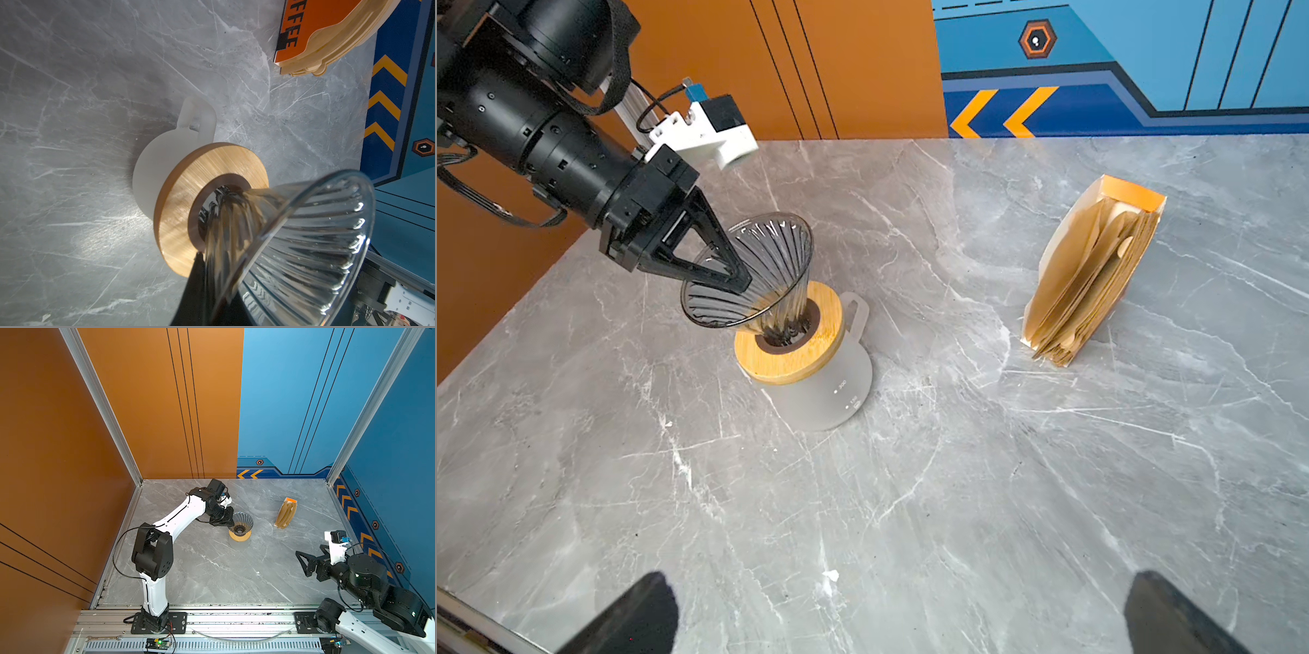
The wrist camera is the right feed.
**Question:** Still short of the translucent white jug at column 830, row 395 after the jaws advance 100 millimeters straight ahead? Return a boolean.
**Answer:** True

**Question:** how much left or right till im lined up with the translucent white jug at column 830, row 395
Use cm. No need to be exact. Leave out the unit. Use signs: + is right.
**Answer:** -7

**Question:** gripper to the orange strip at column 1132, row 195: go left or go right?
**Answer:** right

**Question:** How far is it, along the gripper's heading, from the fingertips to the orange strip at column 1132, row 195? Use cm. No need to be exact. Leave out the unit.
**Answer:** 32

